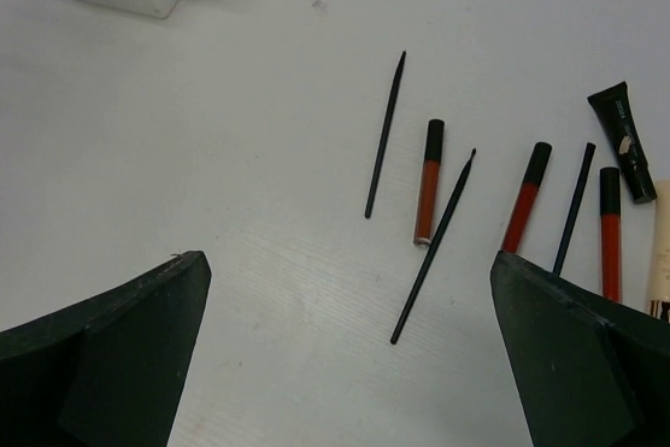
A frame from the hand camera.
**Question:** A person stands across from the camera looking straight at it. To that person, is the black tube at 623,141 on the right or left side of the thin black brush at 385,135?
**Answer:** left

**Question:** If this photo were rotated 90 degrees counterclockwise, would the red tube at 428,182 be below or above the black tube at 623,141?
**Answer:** below

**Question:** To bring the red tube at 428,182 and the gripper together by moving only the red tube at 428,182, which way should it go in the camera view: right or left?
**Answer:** left

